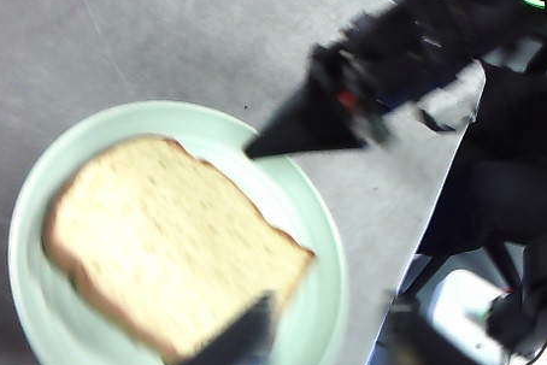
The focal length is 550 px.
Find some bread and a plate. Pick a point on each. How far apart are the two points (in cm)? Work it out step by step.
Bread: pixel (160, 242), depth ≈ 27.2 cm
Plate: pixel (94, 363), depth ≈ 24.8 cm
Offset across the image ≈ 5.7 cm
Depth offset = 27.2 - 24.8 = 2.4 cm
Distance = √(offset across the image² + depth offset²) = √(5.7² + 2.4²) = 6.2 cm
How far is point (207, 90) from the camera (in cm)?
61.5
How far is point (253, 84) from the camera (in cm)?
64.8
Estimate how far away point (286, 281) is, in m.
0.29
